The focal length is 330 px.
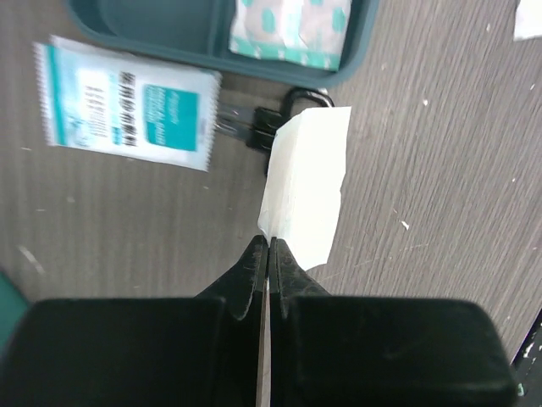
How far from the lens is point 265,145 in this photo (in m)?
0.20

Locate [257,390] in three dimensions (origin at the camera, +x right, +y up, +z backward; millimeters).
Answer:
(-3, -43, -76)

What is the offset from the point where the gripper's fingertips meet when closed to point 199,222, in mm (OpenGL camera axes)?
(-47, 5, -79)

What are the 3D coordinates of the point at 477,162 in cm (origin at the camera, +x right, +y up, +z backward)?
(13.0, 2.7, -20.7)

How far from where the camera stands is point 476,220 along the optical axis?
21.9 centimetres

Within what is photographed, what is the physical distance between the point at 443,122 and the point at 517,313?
0.15 meters

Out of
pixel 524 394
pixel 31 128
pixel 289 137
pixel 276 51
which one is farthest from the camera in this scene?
pixel 524 394

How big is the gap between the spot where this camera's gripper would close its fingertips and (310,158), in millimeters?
42

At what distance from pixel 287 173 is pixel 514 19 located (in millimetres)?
161

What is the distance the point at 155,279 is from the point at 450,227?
211 mm

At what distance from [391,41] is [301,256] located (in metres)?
0.13

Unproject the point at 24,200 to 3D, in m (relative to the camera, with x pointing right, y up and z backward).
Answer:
(-0.173, 0.003, -0.230)

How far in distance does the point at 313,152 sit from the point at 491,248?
0.16 m

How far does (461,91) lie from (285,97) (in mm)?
104

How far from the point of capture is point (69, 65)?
0.622ft

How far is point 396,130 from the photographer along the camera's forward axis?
0.20 meters

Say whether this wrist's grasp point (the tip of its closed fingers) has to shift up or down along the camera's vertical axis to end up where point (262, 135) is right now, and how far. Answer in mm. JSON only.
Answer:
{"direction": "up", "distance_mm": 59}

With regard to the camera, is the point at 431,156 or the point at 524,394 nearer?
the point at 431,156

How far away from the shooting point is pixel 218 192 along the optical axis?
0.22 m

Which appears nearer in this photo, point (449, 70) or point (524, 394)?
point (449, 70)

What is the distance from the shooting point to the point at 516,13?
181 millimetres

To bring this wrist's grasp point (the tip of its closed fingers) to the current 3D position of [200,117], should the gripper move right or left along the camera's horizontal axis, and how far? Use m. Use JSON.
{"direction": "left", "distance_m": 0.039}

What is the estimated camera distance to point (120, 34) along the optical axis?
0.631ft

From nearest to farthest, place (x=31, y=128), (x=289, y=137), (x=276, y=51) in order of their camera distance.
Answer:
(x=289, y=137), (x=276, y=51), (x=31, y=128)

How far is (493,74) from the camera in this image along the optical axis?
7.52 inches

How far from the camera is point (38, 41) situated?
0.20m

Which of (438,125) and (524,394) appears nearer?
(438,125)
